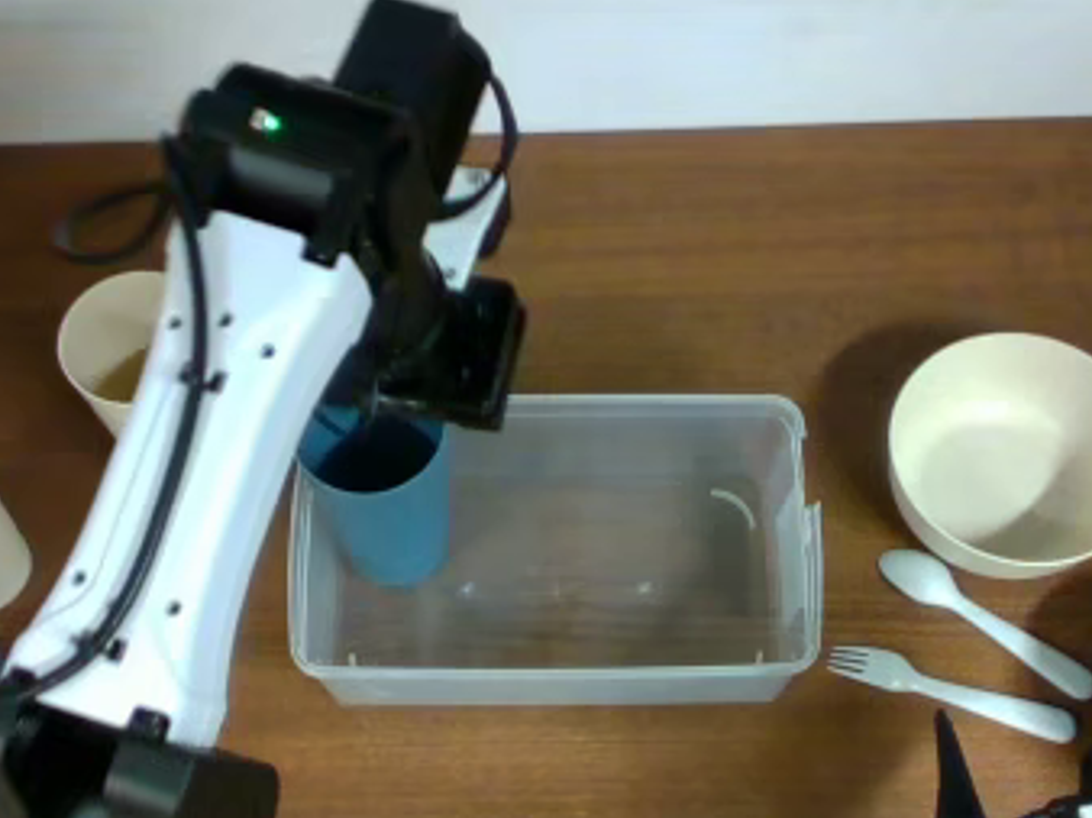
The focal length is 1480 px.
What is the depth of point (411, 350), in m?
0.649
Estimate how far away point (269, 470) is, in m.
0.519
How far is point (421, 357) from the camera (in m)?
0.660
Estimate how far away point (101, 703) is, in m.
0.480
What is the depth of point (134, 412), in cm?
49.9
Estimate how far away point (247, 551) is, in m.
0.521
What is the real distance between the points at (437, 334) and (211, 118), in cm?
16.8
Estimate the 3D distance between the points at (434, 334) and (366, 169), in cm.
15.4
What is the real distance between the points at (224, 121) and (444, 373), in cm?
19.1
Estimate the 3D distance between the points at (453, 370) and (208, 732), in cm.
23.5
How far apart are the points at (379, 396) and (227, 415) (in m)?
0.195
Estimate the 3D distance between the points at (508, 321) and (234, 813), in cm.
26.9
